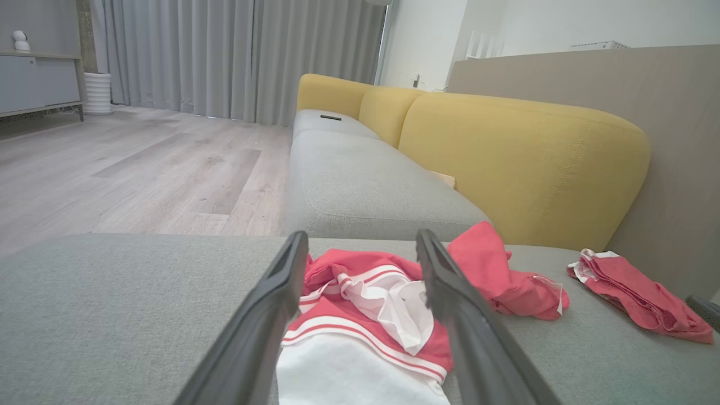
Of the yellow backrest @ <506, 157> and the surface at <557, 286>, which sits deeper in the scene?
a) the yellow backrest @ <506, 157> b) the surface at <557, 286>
a

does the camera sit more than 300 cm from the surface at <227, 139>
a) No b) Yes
a

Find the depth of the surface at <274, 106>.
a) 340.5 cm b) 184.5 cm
a

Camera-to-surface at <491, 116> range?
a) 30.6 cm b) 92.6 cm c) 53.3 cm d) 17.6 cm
b

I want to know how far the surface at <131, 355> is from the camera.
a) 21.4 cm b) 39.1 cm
a

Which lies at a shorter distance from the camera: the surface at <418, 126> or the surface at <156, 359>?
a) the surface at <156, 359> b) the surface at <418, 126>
a

